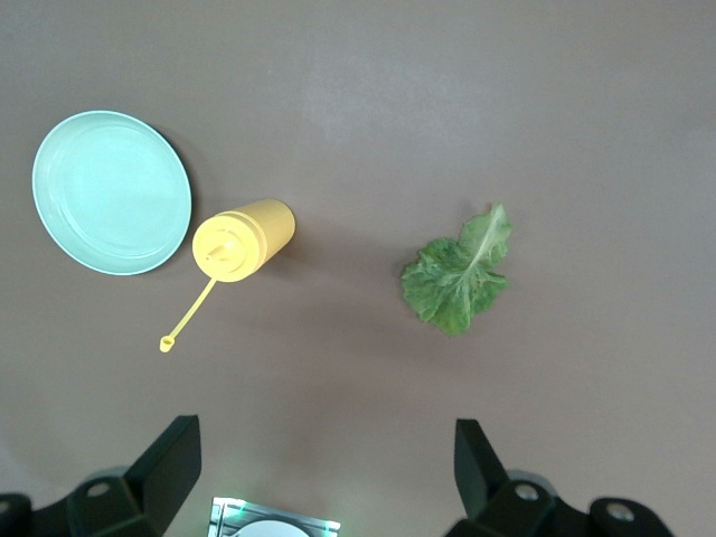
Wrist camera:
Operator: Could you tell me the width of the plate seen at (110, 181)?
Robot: 197 mm
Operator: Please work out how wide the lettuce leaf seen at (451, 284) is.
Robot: 103 mm
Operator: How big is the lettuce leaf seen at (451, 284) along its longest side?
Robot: 160 mm
